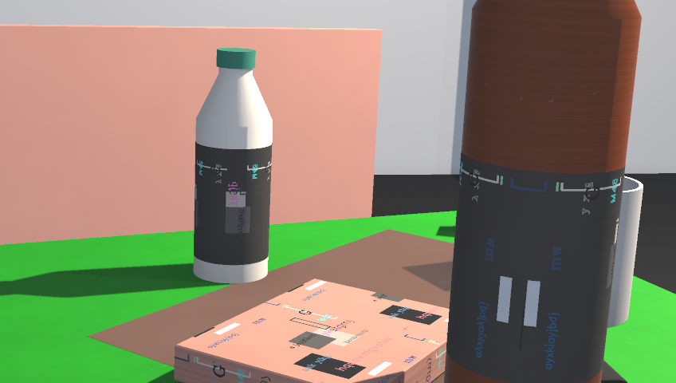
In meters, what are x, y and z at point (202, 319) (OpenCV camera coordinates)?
(-0.095, 0.090, 0.741)

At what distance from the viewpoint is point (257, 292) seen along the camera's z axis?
0.804m

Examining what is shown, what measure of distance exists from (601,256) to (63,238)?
30.74 inches

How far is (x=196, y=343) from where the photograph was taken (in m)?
0.634

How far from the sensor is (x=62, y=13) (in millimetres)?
4079

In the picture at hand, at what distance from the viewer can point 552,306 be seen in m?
0.545

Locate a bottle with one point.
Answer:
(233, 175)

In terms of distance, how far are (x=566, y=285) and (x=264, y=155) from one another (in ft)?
1.082

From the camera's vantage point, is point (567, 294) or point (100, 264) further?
point (100, 264)

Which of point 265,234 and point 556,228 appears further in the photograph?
point 265,234

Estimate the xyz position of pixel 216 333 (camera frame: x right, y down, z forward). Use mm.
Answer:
(-75, 88, 651)

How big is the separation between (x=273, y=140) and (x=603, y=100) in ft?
2.550

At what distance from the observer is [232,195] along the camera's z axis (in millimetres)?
806

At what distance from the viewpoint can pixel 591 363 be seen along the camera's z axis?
1.854 feet

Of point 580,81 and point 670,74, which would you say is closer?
point 580,81

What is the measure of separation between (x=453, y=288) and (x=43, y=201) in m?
0.708

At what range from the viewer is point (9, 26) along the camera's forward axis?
1112 millimetres

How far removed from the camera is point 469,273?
0.564m
